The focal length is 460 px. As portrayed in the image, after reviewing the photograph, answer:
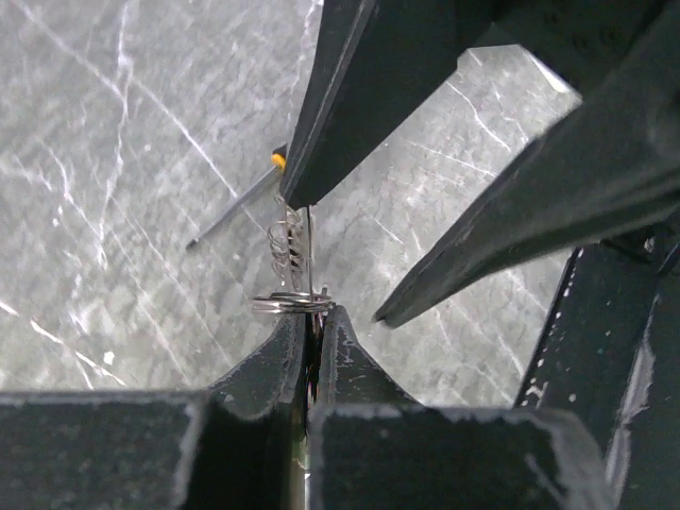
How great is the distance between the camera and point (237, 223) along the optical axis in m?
0.36

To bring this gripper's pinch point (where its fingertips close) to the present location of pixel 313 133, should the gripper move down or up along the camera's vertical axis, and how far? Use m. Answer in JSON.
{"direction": "up", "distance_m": 0.048}

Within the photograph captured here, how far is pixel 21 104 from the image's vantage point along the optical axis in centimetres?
40.2

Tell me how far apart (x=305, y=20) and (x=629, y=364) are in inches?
16.64

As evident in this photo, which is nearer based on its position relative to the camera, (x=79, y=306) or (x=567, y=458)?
(x=567, y=458)

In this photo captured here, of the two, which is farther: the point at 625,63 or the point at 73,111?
the point at 73,111

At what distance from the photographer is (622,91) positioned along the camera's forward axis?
6.6 centimetres

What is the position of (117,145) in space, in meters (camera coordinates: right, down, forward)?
(-0.189, -0.093, 0.388)

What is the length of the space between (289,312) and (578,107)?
8.8 centimetres

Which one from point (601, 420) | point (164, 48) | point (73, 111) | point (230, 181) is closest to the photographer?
point (601, 420)

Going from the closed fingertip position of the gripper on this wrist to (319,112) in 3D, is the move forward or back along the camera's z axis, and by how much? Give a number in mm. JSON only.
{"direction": "back", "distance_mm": 40}

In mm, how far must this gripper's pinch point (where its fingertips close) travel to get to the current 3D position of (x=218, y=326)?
194

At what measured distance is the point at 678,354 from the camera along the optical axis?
1.064 ft

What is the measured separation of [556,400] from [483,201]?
0.27 metres

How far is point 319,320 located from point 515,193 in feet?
0.20

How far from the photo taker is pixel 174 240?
35.1cm

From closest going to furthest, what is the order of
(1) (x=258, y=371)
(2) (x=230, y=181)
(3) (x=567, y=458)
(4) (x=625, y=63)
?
(3) (x=567, y=458)
(4) (x=625, y=63)
(1) (x=258, y=371)
(2) (x=230, y=181)

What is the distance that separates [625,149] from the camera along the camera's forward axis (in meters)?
0.07

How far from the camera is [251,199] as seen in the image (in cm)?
37.0

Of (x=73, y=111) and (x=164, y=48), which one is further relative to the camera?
(x=164, y=48)

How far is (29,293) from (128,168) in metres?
0.12

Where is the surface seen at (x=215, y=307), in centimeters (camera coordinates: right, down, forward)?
(-9.0, 3.8, 32.9)

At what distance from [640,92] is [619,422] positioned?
311mm

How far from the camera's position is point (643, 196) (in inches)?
3.09

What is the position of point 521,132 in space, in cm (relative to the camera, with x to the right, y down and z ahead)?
(16.4, -11.1, 41.4)

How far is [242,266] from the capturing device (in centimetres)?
34.4

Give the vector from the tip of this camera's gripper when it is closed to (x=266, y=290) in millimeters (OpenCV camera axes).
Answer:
(-48, 8, 187)
